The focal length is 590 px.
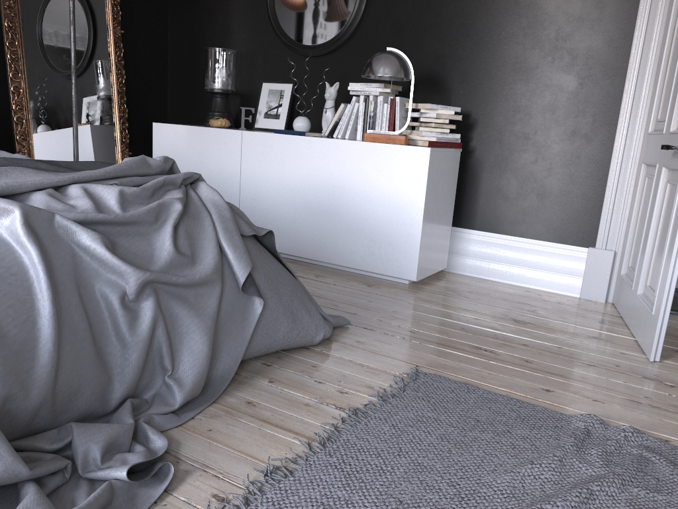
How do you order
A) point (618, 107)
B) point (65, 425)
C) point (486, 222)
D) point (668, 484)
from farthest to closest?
point (486, 222) > point (618, 107) > point (668, 484) > point (65, 425)

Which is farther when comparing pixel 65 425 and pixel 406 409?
pixel 406 409

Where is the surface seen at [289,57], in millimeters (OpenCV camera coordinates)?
(-397, -1675, 4727)

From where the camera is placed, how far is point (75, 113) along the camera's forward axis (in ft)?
13.0

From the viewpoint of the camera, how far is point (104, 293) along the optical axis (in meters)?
1.85

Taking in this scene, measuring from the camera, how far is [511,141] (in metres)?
3.94

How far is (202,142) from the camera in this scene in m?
4.48

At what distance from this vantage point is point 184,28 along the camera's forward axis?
5.23 meters

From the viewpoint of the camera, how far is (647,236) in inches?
123

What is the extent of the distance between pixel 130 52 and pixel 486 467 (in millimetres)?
4651

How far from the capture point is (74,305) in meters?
1.75

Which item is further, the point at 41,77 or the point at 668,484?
the point at 41,77

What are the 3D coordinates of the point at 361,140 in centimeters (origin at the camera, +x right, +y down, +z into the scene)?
(16, -86, 405)

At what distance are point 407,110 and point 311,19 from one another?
1174 millimetres

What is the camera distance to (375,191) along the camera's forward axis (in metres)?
3.79

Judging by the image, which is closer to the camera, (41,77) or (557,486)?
(557,486)

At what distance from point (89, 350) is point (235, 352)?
597 mm

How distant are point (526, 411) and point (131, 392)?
1.39 m

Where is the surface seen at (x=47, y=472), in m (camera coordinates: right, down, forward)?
(-0.73, 0.51, 1.46)

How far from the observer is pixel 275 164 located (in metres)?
4.16

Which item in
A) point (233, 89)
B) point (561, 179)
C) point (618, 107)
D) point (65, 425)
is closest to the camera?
point (65, 425)

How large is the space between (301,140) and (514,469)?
111 inches

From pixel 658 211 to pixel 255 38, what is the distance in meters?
3.37
